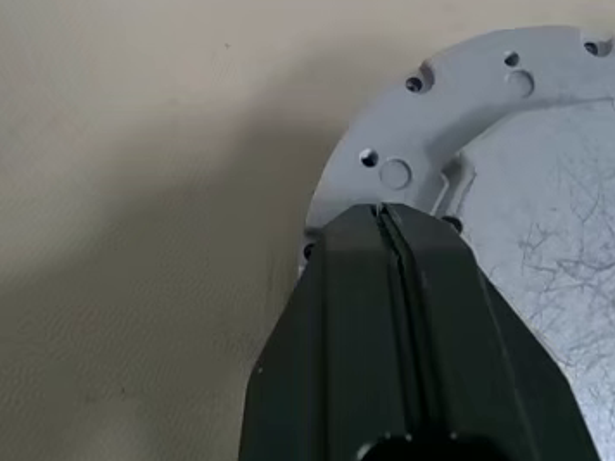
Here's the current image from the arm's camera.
Q: camera distance: pixel column 463, row 361 less than pixel column 370, row 106? (Y/N)
A: Y
Q: How much distance separates the camera from pixel column 201, row 101? Reply in plain English.
A: About 5.1 inches from the camera.
Q: what is distance of pixel column 107, row 109 to the camera
Reply in plain English.
A: Depth: 4.9 inches.
